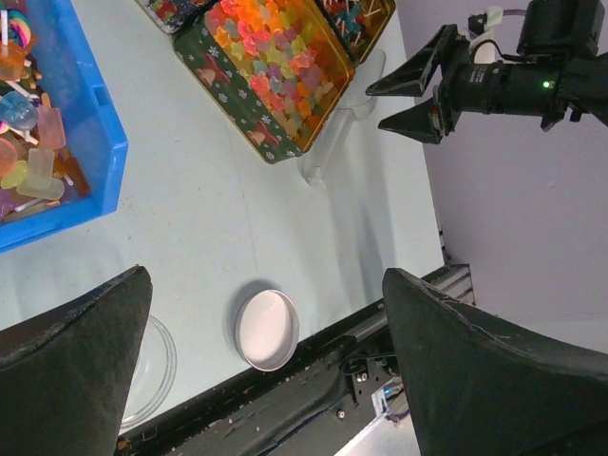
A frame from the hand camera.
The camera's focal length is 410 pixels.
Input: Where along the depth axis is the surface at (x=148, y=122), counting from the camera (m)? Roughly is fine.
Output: 0.37 m.
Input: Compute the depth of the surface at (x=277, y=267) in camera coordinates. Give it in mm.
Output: 470 mm.
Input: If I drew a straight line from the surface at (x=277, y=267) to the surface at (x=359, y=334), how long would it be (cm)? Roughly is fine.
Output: 17 cm.
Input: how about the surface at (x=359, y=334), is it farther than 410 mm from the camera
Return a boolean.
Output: True
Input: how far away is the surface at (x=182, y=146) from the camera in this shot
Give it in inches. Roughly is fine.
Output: 16 in.
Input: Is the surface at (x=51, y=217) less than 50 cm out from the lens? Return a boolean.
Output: True
